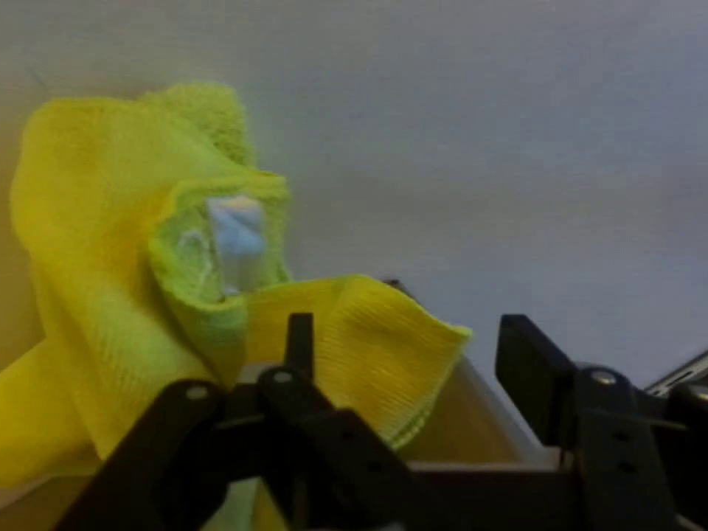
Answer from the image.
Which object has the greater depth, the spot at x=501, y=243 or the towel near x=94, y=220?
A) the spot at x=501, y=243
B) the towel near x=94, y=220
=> A
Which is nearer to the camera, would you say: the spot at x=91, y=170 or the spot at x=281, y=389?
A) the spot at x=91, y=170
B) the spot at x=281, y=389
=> B
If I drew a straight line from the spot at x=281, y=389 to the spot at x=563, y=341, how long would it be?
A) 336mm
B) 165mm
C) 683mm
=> A
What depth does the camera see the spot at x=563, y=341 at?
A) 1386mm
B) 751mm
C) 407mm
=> C
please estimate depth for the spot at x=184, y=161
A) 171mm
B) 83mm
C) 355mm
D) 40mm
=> A
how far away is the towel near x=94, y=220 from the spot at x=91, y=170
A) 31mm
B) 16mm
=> B
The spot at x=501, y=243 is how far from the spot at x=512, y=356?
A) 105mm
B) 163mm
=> B
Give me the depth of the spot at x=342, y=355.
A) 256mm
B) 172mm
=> B
